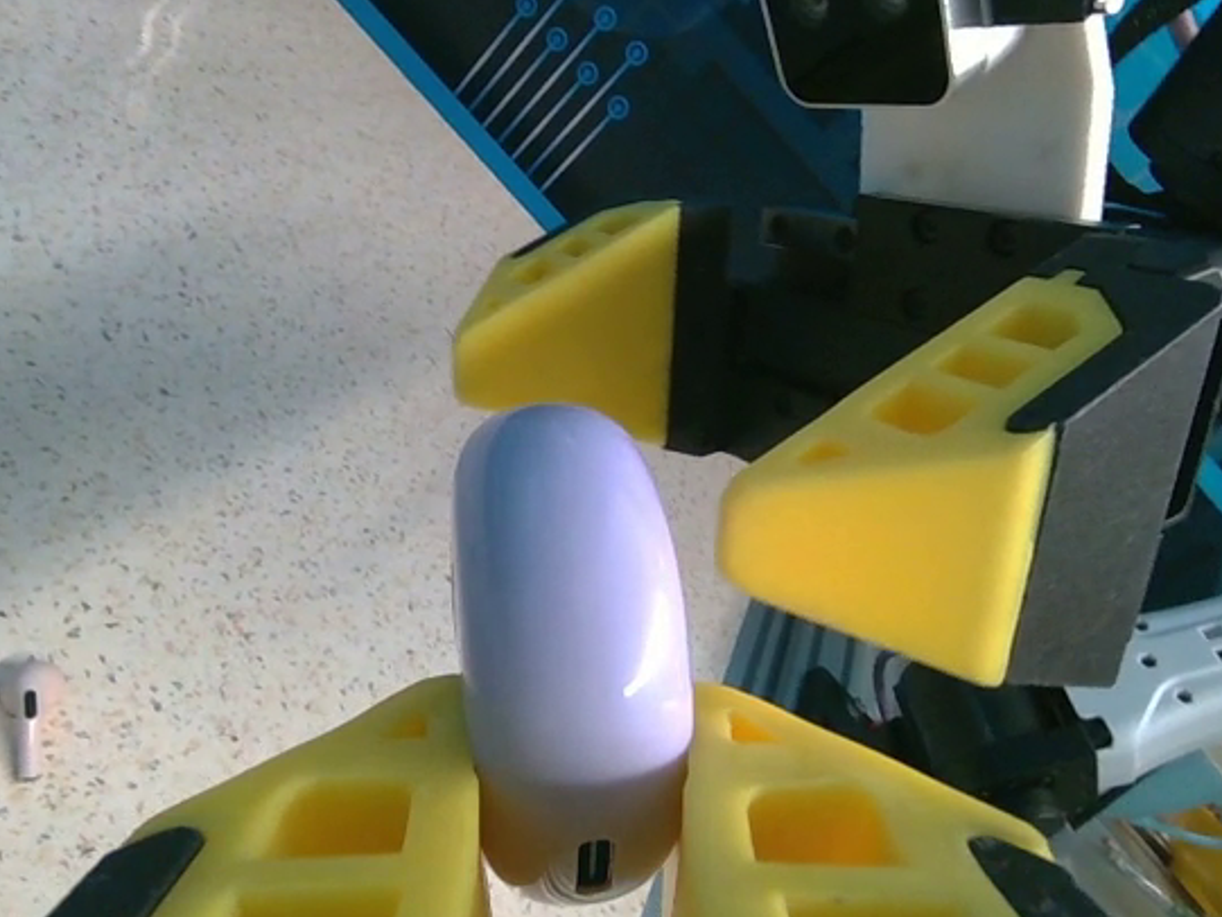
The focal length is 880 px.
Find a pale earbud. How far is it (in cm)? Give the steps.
Location: (30, 685)
Edges: (31, 660), (31, 778)
Size in the image = 778 - 660 = 118 px
True size ≈ 3.2 cm
Distance from the camera = focal length · true size / size in the image = 880 · 3.2 / 118 = 23.9 cm
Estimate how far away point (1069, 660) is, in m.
0.118
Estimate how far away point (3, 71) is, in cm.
39.8
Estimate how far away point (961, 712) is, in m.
0.402
